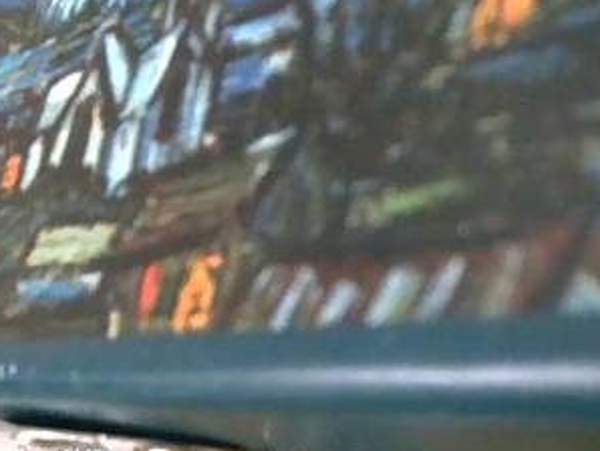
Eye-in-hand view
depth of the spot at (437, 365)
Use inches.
Its depth is about 1.5 in.
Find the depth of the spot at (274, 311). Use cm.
4.3 cm or so.
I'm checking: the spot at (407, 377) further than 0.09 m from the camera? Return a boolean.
False
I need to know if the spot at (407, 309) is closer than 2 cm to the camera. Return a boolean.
False
